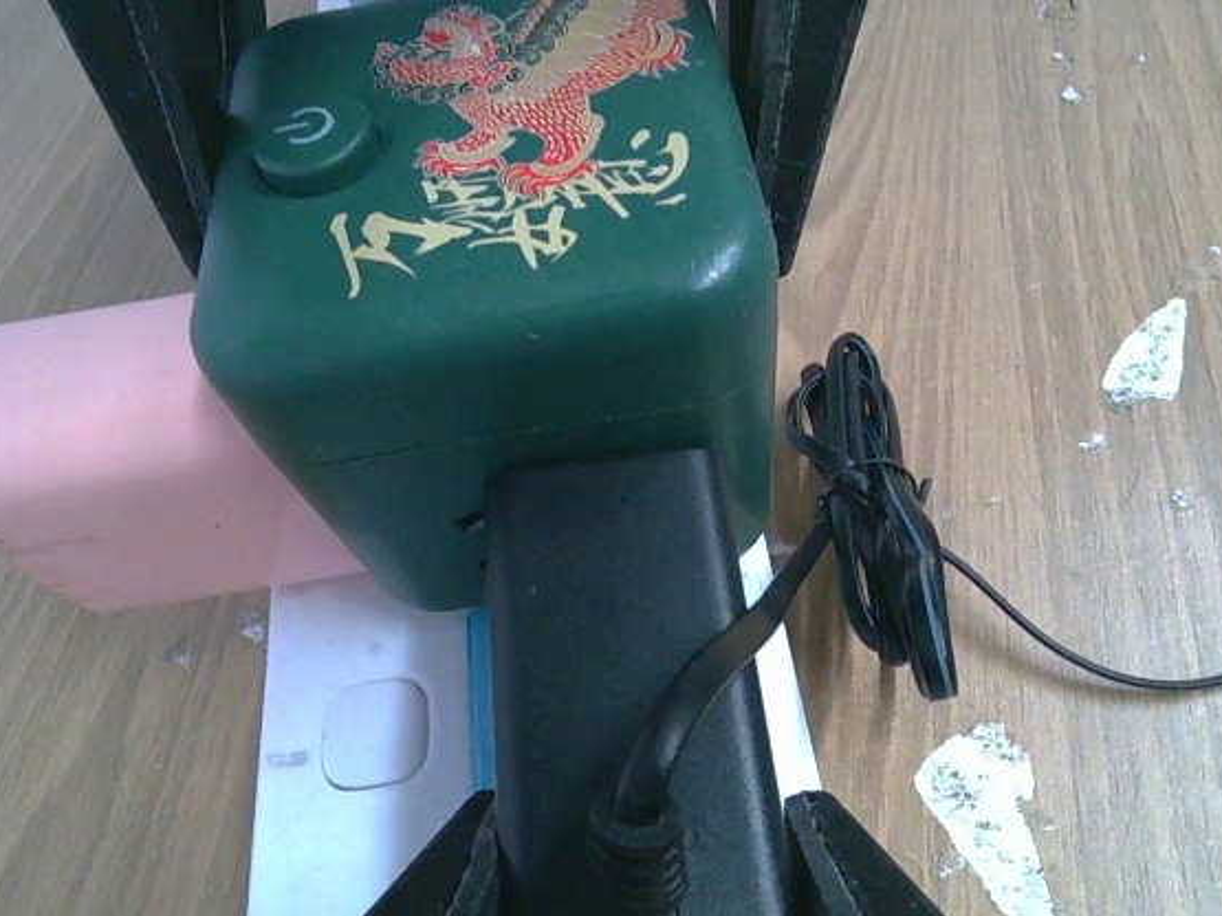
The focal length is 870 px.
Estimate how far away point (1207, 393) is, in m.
0.16
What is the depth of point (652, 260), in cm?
7.7
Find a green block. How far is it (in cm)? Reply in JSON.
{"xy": [492, 258], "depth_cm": 7.8}
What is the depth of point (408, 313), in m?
0.08
